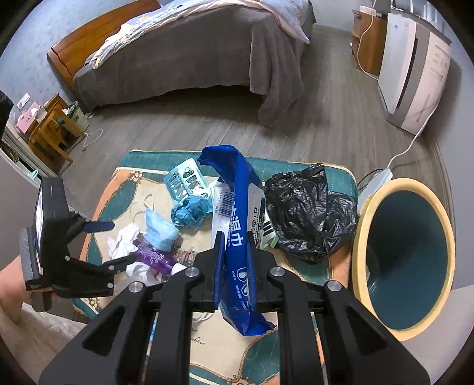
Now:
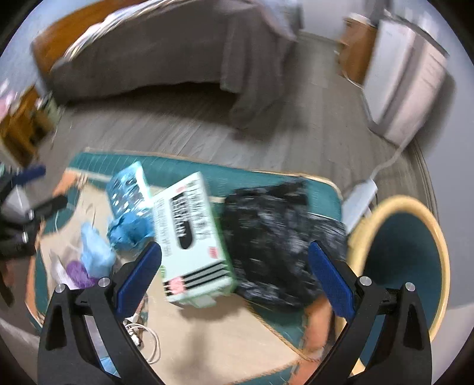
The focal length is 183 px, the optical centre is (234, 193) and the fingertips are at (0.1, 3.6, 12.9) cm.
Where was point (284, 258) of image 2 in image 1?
[312, 221]
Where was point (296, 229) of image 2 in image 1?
[320, 200]
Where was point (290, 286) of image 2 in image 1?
[317, 240]
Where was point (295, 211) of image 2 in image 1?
[318, 188]
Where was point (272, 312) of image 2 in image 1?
[303, 261]
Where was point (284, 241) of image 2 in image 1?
[312, 209]
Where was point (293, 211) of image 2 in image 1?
[317, 188]
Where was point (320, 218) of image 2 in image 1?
[337, 193]
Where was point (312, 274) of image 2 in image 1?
[332, 233]
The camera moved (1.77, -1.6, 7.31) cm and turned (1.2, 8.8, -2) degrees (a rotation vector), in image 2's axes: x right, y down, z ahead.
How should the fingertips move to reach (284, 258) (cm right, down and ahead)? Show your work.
Match in image 1: (312, 221)
Lens distortion: too large to triangulate
Depth by eye ≈ 14.6 cm
Right of the camera ≈ 4.3 cm
Down from the camera ≈ 5.6 cm
Offset = (right, down, depth) - fingertips = (4.3, 5.6, 14.6) - (0.1, 3.6, 12.9) = (4.2, 2.0, 1.7) cm
Would closing now pinch that exact spot? no
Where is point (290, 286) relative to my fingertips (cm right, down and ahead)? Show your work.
Match in image 1: (317, 240)
Lens distortion: too large to triangulate
Depth by eye ≈ 13.4 cm
Right of the camera ≈ 4.7 cm
Down from the camera ≈ 7.8 cm
Offset = (right, down, depth) - fingertips = (4.7, 7.8, 13.4) - (0.1, 3.6, 12.9) = (4.6, 4.2, 0.5) cm
Would closing now pinch that exact spot? no
